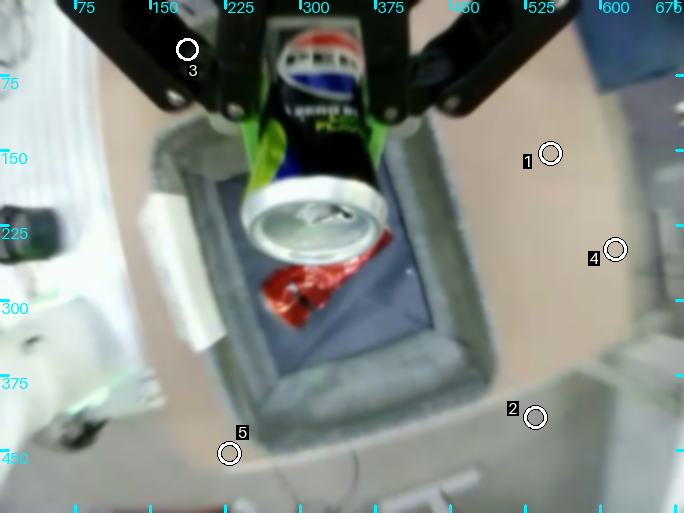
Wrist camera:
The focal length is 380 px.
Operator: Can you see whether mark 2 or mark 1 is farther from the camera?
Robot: mark 2
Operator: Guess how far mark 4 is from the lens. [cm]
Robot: ~35.0 cm
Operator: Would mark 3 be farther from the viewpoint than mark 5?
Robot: no
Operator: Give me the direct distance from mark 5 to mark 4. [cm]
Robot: ~47.8 cm
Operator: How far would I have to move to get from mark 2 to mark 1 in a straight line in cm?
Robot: ~121.0 cm
